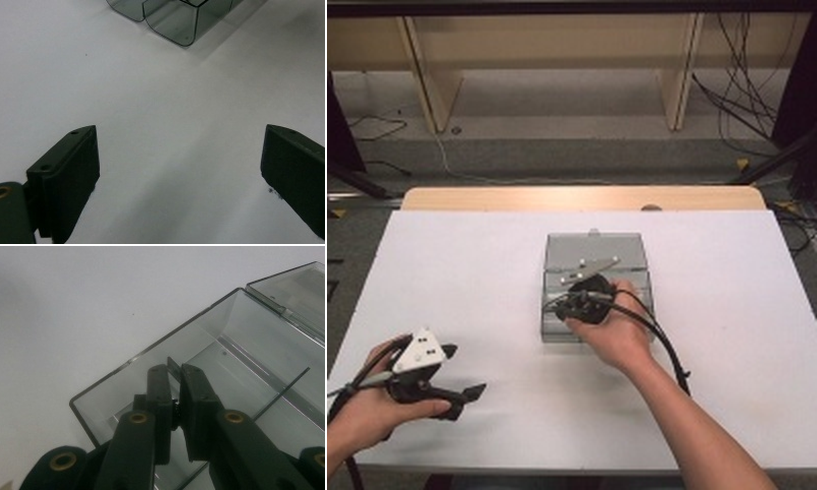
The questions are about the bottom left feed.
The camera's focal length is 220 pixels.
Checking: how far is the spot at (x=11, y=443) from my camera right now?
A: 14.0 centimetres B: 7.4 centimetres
A
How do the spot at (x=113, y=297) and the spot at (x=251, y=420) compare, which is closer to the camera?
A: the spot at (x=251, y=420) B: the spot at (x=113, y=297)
A
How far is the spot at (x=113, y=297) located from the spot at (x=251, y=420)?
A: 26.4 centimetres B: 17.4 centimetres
B
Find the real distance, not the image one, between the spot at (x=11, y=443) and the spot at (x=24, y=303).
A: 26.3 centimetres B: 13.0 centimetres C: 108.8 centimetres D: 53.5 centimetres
B
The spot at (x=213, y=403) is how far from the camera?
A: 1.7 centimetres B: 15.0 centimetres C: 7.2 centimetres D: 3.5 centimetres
C
